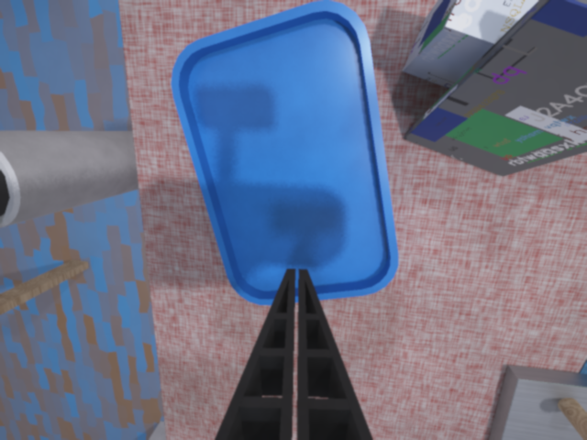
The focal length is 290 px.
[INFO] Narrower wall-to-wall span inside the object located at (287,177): 13 cm
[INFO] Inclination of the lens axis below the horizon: 71 deg
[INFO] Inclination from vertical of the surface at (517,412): 90 deg
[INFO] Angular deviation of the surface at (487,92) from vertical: 21 deg
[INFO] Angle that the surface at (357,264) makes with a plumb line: 90 deg
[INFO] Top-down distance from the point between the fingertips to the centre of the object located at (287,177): 3 cm
